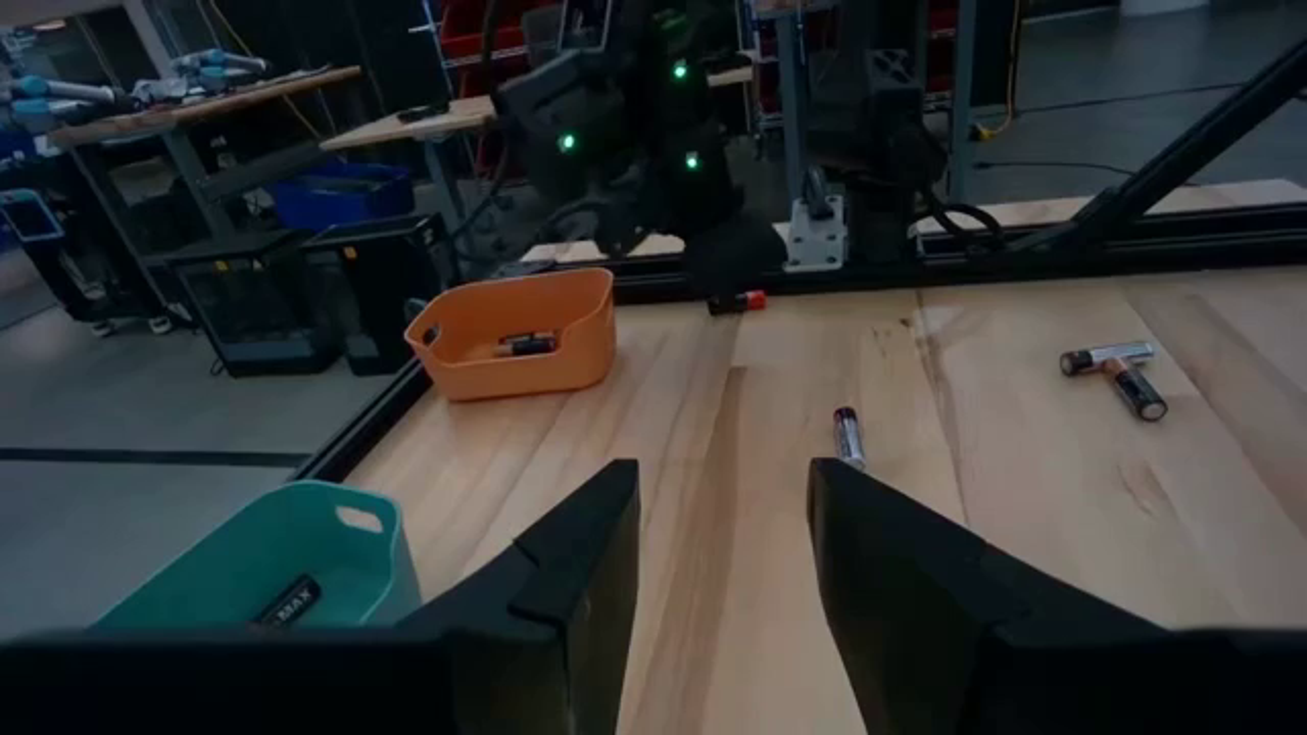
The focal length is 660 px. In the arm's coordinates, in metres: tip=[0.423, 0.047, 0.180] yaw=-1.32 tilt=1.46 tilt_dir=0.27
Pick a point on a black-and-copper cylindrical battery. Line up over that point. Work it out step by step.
Black-and-copper cylindrical battery: at (1136, 390)
Where the gripper would land: below the image
Error right in the image ≈ 0.237 m
Error up in the image ≈ 0.237 m
Image right, in the arm's axes = (cos(yaw), sin(yaw)) = (cos(-1.32), sin(-1.32)) = (0.248, -0.969)
Image up, in the arm's axes = (-sin(yaw), cos(yaw)) = (0.969, 0.248)
Move = error right × image right + error up × image up = 0.237 × (0.248, -0.969) + 0.237 × (0.969, 0.248) = (0.288, -0.171) m
New position = tip + move = (0.423, 0.047) + (0.288, -0.171) = (0.711, -0.124) m
Length of the move = √(0.288² + (-0.171)²) = 0.335 m
Lined up to begin with (within 0.02 m)? 0.335 ≥ 0.02, so no
